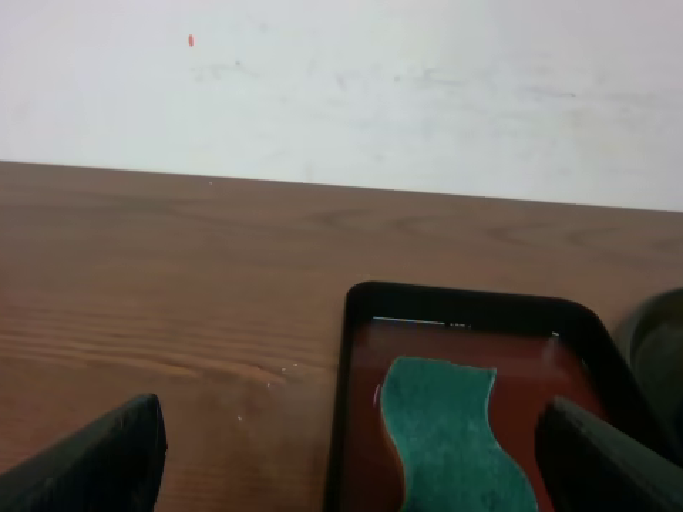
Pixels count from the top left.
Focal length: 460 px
[INFO] the sponge seen at (447, 441) distance (gripper tips): 178 mm
